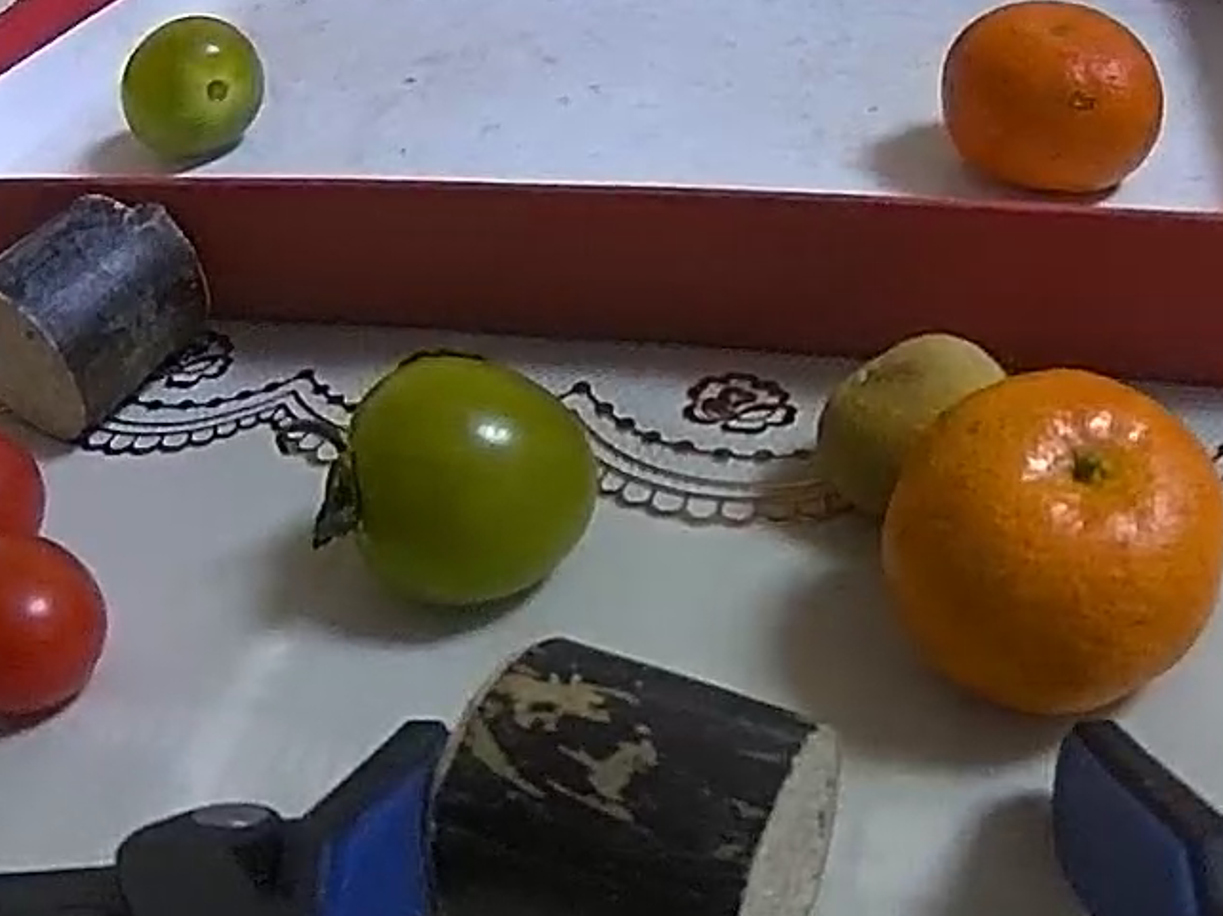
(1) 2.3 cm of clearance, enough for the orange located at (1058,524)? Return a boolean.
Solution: false
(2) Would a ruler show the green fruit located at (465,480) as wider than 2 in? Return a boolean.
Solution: false
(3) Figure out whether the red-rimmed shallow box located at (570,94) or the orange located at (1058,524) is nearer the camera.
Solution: the orange
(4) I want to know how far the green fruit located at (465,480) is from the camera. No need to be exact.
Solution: 18 cm
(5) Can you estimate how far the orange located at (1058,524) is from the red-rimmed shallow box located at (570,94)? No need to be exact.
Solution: 21 cm
